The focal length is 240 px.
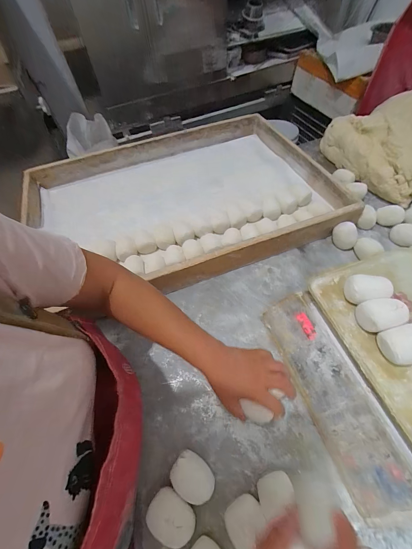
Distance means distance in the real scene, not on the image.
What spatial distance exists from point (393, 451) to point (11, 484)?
16.74 inches

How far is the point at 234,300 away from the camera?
52.8cm

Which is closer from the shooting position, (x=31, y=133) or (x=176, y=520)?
(x=176, y=520)

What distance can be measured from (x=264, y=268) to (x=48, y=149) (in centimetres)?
140.1

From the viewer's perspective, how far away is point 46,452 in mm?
206

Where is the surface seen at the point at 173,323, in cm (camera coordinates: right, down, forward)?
(-4.9, 7.5, 36.3)

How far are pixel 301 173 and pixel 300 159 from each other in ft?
0.161

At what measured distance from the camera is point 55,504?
7.89 inches

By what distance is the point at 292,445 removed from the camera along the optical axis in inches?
14.93

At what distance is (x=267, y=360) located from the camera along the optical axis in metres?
0.397

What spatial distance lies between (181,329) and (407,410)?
325 millimetres

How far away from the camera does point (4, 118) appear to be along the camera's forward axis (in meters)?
1.169

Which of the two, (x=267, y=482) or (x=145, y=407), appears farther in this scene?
(x=145, y=407)

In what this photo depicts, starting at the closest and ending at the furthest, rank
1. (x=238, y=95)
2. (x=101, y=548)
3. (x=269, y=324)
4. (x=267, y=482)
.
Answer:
(x=101, y=548)
(x=267, y=482)
(x=269, y=324)
(x=238, y=95)

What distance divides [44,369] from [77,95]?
1625mm

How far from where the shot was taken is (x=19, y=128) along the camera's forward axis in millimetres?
1224

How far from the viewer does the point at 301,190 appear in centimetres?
68.3

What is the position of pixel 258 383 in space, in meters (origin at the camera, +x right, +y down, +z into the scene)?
(0.082, 0.171, 0.373)

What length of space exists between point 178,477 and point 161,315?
0.231 meters

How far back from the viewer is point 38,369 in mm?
220

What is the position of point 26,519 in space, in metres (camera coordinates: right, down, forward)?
(-0.136, 0.186, 0.181)

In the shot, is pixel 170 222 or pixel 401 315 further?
pixel 170 222

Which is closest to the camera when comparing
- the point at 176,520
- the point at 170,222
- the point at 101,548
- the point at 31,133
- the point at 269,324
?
the point at 101,548
